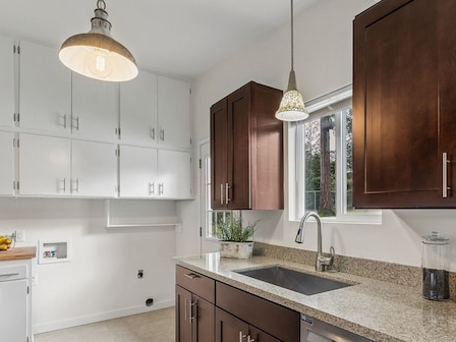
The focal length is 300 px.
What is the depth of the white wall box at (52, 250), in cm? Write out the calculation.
Edges: (38, 250), (70, 250)
Physical size: about 36.0 cm
Size in the image = 70 - 38 = 32 px
Depth = focal length * physical size / size in the image = 300 * 36.0 / 32 = 337.5 cm
